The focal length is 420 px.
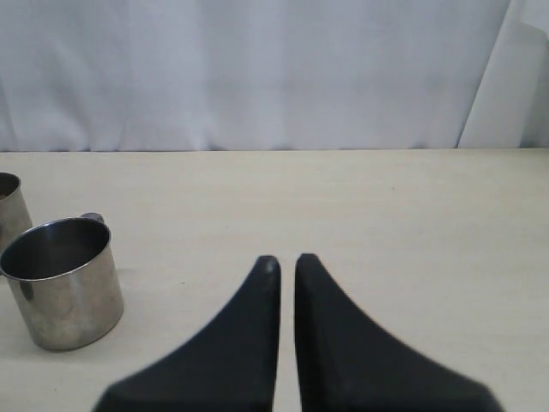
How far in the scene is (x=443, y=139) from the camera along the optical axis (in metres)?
0.714

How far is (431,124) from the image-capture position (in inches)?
27.56

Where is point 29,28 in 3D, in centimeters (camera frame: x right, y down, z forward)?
(-34.8, -22.8, 60.9)

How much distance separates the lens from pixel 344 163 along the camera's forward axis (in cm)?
67.2

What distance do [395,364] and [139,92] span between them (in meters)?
0.660

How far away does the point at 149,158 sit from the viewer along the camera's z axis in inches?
27.04

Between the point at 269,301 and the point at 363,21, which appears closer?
the point at 269,301

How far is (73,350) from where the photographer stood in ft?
1.145

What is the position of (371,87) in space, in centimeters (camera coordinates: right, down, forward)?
(15.2, -15.9, 66.4)

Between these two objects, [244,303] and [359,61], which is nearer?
[244,303]

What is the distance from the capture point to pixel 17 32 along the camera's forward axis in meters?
0.611

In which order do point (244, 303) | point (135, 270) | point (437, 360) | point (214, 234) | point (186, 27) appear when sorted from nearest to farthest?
point (244, 303), point (437, 360), point (135, 270), point (214, 234), point (186, 27)

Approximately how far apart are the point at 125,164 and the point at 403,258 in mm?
443

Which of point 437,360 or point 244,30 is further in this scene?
point 244,30

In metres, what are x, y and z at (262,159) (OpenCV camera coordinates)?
(-0.019, -0.048, 0.684)

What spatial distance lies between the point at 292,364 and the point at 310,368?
10.88 inches

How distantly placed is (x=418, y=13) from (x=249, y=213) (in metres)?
0.376

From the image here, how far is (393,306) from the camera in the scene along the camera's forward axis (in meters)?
0.393

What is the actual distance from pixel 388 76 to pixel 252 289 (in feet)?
2.044

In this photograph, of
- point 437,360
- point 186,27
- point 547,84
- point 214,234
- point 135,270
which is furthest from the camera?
point 547,84

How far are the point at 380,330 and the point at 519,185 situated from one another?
62.4 cm

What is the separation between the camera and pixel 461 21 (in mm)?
616

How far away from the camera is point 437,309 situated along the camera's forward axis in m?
0.391
